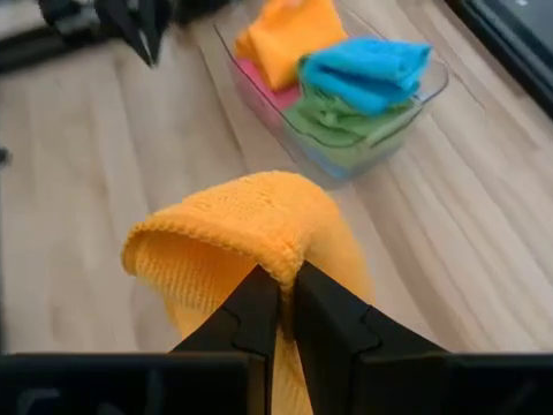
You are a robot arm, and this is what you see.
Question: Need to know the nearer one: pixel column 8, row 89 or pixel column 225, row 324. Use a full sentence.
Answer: Between pixel column 8, row 89 and pixel column 225, row 324, the one that comes first in depth is pixel column 225, row 324.

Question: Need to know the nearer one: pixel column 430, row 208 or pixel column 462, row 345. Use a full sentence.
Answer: Between pixel column 430, row 208 and pixel column 462, row 345, the one that comes first in depth is pixel column 462, row 345.

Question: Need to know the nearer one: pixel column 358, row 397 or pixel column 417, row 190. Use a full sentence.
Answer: Between pixel column 358, row 397 and pixel column 417, row 190, the one that comes first in depth is pixel column 358, row 397.

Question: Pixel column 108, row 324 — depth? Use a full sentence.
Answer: In camera coordinates, pixel column 108, row 324 has a depth of 40.6 cm.

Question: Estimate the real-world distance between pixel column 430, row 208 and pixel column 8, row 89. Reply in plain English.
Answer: Straight-line distance, pixel column 430, row 208 to pixel column 8, row 89: 64.9 cm.

